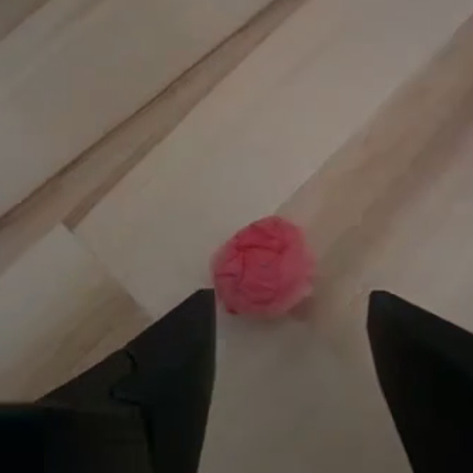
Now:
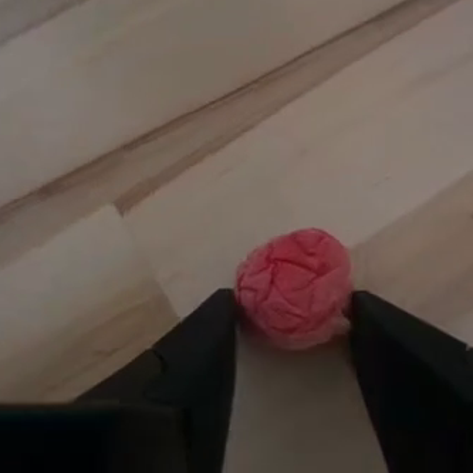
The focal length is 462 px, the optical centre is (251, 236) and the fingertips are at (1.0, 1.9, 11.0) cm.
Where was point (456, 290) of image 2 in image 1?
[355, 234]
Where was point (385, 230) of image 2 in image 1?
[294, 196]
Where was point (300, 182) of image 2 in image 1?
[218, 172]
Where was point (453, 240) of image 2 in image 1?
[347, 193]
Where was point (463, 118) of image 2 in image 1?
[337, 92]
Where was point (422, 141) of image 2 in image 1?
[308, 117]
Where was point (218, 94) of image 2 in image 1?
[131, 110]
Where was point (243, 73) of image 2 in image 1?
[151, 87]
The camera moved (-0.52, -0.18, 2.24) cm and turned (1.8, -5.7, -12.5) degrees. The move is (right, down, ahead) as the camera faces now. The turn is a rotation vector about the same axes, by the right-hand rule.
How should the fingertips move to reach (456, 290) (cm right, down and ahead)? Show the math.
Same point in image 1: (355, 234)
Lens distortion: small
With the camera's turn undone = (355, 234) rotated by (-1.8, 5.7, 12.5) degrees = (401, 277)
Shift in x = 401 - 456 = -55 px
Pixels from centre = 401 - 251 = 150 px
Depth = (focal length × move right - pixels from centre × move ahead) / shift = (462 × (-0.52) - 150 × 2.24) / (-55) = (-240.24 - 336) / (-55) = -576.24 / (-55) = 10.5 cm
Right of the camera = (x - centre x) × depth / focal length = (456 - 251) × 10.5 / 462 = 4.7 cm
Down from the camera = (y - centre y) × depth / focal length = (290 - 236) × 10.5 / 462 = 1.2 cm
Offset = (right, down, depth) - fingertips = (4.7, 1.2, 10.5) - (1.0, 1.9, 11.0) = (3.7, -0.7, -0.5) cm
Between the fingers? maybe
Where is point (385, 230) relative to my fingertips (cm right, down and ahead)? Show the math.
Same point in image 1: (294, 196)
Lens distortion: small
With the camera's turn undone = (294, 196) rotated by (-1.8, 5.7, 12.5) degrees = (347, 225)
Shift in x = 347 - 385 = -38 px
Pixels from centre = 347 - 251 = 96 px
Depth = (focal length × move right - pixels from centre × move ahead) / shift = (462 × (-0.52) - 96 × 2.24) / (-38) = (-240.24 - 215.04) / (-38) = -455.28 / (-38) = 12.0 cm
Right of the camera = (x - centre x) × depth / focal length = (385 - 251) × 12.0 / 462 = 3.5 cm
Down from the camera = (y - centre y) × depth / focal length = (230 - 236) × 12.0 / 462 = -0.2 cm
Offset = (right, down, depth) - fingertips = (3.5, -0.2, 12.0) - (1.0, 1.9, 11.0) = (2.5, -2.1, 1.0) cm
Between the fingers? no
